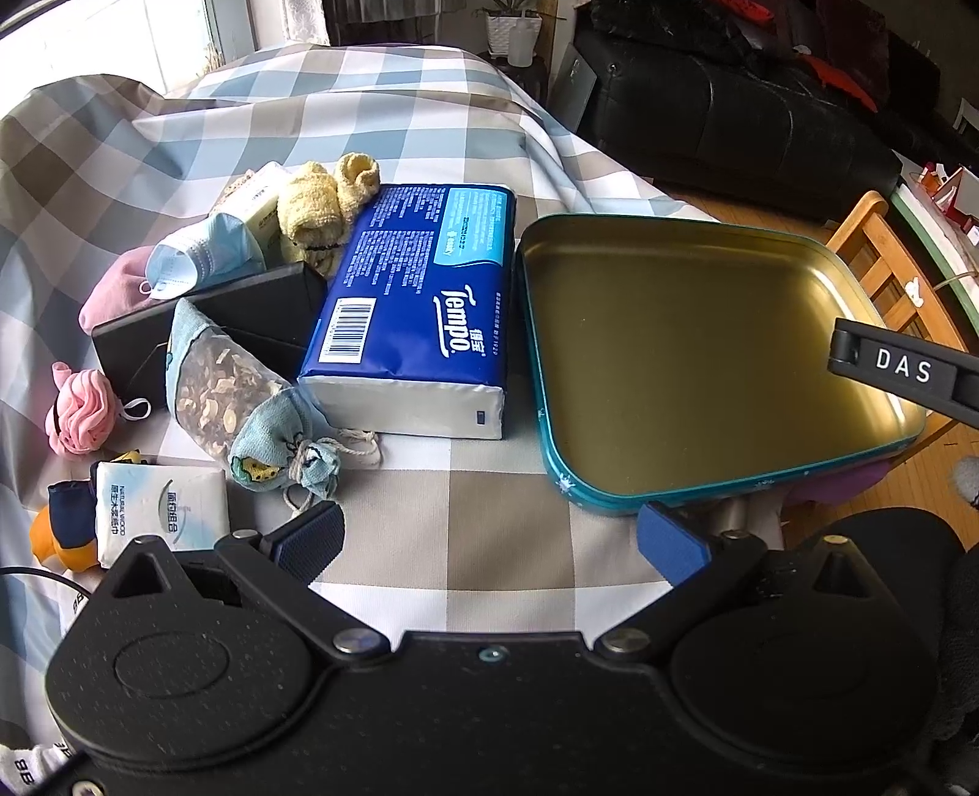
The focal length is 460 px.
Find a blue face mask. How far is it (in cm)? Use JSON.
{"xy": [196, 258], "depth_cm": 20.1}
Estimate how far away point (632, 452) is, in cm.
24.2
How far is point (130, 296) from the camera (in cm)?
24.0
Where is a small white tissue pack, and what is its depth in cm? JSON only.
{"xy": [160, 515], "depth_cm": 17.1}
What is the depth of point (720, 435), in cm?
25.0
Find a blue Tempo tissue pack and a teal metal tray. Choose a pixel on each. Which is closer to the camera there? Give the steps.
Blue Tempo tissue pack: at (416, 307), depth ≈ 21.3 cm
Teal metal tray: at (704, 343), depth ≈ 28.4 cm
Comparison: 21.3 < 28.4
Closer: blue Tempo tissue pack
